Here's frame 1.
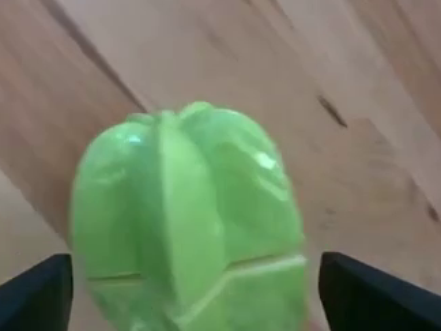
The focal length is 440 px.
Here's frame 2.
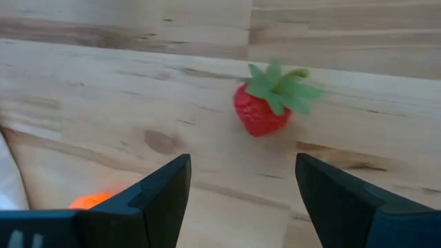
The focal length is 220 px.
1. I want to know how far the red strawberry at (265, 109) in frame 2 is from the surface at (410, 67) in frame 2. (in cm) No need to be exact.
7 centimetres.
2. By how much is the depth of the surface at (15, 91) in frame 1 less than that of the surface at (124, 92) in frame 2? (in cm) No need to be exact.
6 centimetres.
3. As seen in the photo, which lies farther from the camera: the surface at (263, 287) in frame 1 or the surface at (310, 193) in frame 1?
The surface at (310, 193) in frame 1.
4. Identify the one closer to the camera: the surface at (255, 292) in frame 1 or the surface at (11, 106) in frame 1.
The surface at (255, 292) in frame 1.
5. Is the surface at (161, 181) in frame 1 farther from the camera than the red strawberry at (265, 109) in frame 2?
No.
